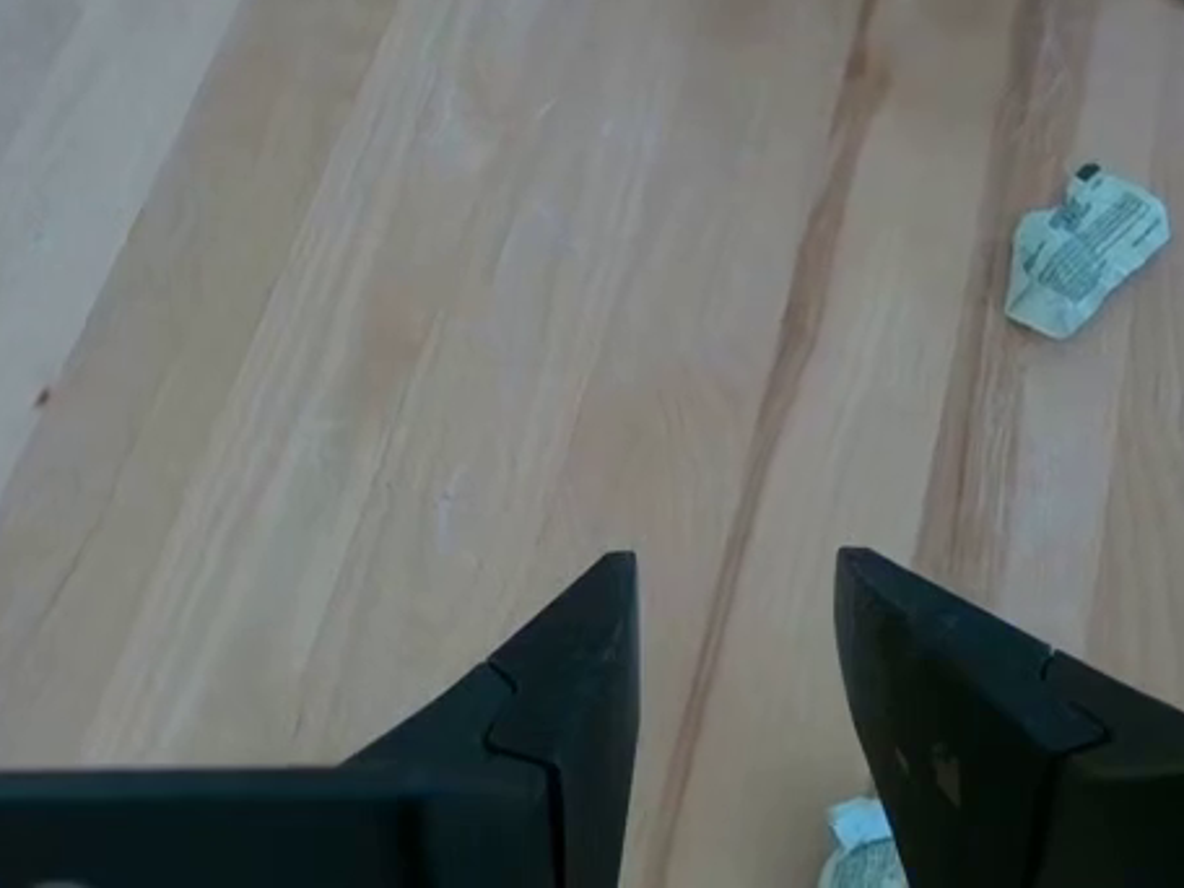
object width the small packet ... 3.1 centimetres
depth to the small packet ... 23.1 centimetres
